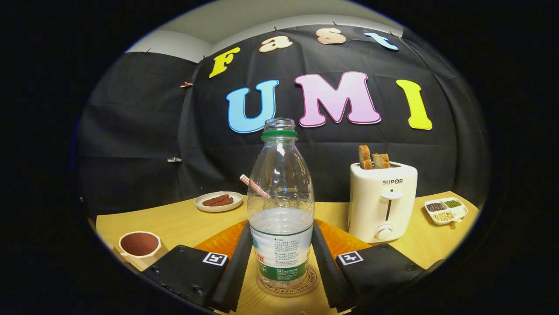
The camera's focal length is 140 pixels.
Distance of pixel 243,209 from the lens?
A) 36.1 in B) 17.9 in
B
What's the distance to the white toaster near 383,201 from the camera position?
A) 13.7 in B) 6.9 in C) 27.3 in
B
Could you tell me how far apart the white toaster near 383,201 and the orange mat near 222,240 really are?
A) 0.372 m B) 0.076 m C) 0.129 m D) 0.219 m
D
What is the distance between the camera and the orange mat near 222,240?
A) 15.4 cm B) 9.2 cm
B
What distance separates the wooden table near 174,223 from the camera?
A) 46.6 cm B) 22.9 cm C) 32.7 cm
C
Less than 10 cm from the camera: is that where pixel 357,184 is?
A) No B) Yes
A
